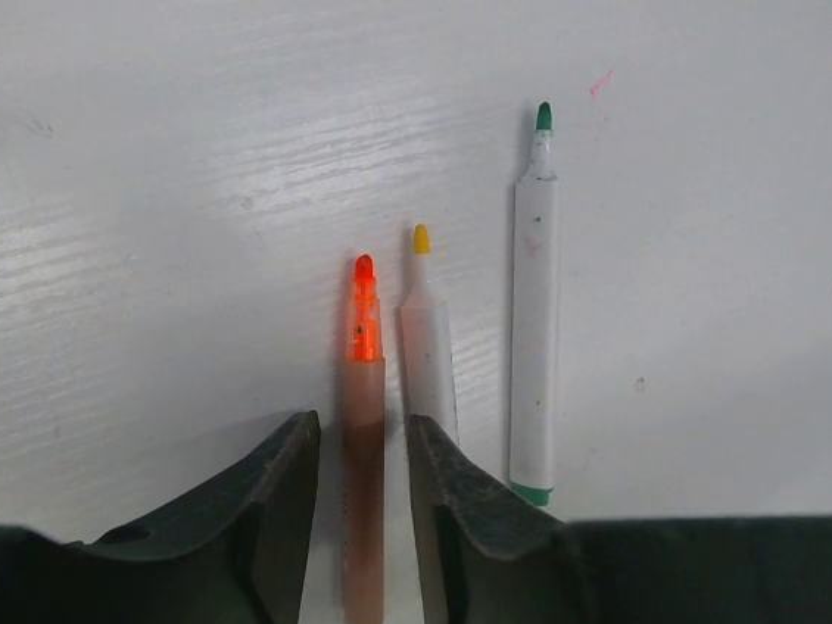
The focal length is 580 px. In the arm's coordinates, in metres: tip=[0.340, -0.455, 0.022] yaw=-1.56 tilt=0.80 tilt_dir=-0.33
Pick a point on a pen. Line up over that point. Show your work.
Pen: at (365, 367)
Going straight down, the gripper lands at: (361, 424)
Error right in the image ≈ 0.000 m
Error up in the image ≈ 0.016 m
Image right, in the arm's axes = (cos(yaw), sin(yaw)) = (cos(-1.56), sin(-1.56)) = (0.011, -1.000)
Image up, in the arm's axes = (-sin(yaw), cos(yaw)) = (1.000, 0.011)
Move = error right × image right + error up × image up = 0.000 × (0.011, -1.000) + 0.016 × (1.000, 0.011) = (0.016, 0.000) m
Goal = tip + move = (0.340, -0.455) + (0.016, 0.000) = (0.356, -0.455) m
Length of the move = √(0.016² + 0.000²) = 0.016 m
Already lined up (within 0.02 m)? 0.016 < 0.02, so yes
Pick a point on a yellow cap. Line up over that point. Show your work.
Yellow cap: at (420, 236)
Going straight down, the gripper lands at: (361, 424)
Error right in the image ≈ 0.015 m
Error up in the image ≈ 0.048 m
Image right, in the arm's axes = (cos(yaw), sin(yaw)) = (cos(-1.56), sin(-1.56)) = (0.011, -1.000)
Image up, in the arm's axes = (-sin(yaw), cos(yaw)) = (1.000, 0.011)
Move = error right × image right + error up × image up = 0.015 × (0.011, -1.000) + 0.048 × (1.000, 0.011) = (0.048, -0.014) m
Goal = tip + move = (0.340, -0.455) + (0.048, -0.014) = (0.388, -0.469) m
Length of the move = √(0.048² + (-0.014)²) = 0.050 m
Already lined up (within 0.02 m)? 0.050 ≥ 0.02, so no
